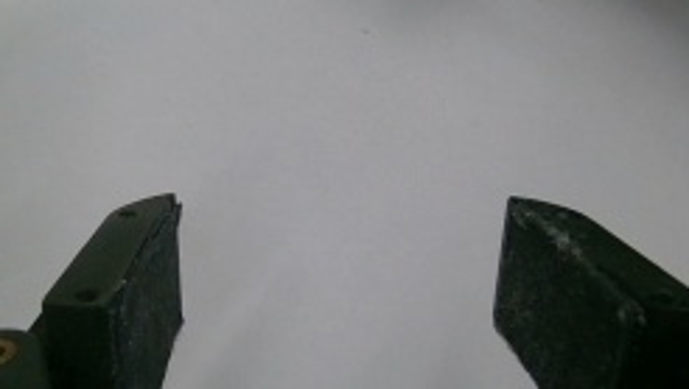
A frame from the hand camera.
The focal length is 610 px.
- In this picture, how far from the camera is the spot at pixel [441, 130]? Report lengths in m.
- The spot at pixel [441, 130] sits about 0.242 m away.
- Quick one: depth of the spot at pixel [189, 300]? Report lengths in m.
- About 0.171 m.
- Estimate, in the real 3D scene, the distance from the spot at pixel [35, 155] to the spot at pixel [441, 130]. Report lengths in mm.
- About 147 mm, straight-line.
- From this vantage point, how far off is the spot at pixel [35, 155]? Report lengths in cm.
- Looks like 17.6 cm.
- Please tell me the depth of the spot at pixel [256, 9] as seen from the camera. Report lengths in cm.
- It's 24.0 cm away.
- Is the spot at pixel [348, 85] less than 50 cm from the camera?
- Yes.
